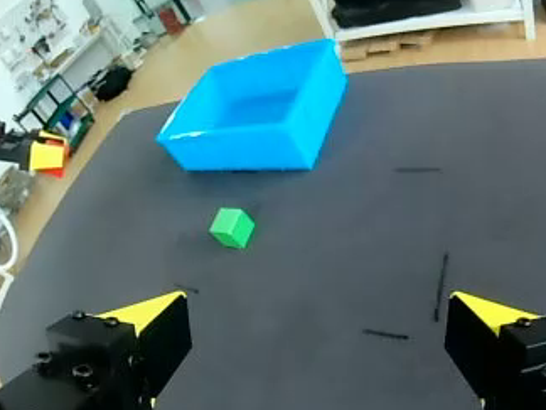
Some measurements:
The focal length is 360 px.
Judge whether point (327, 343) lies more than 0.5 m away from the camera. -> no
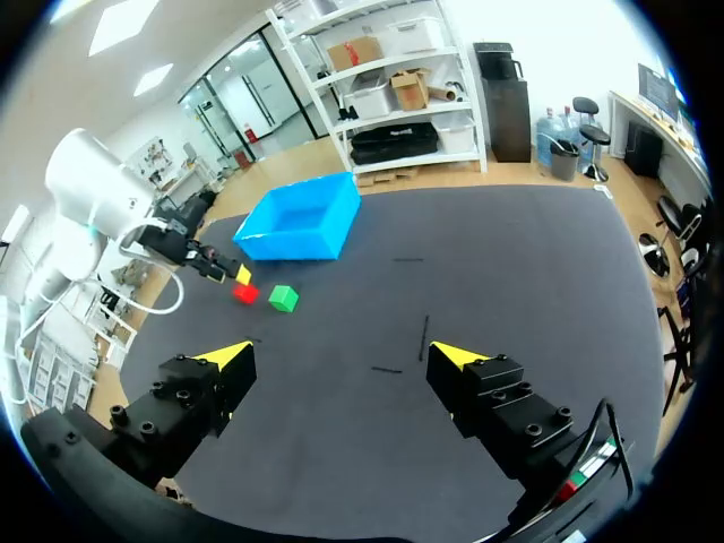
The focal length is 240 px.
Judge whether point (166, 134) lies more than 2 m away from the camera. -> yes
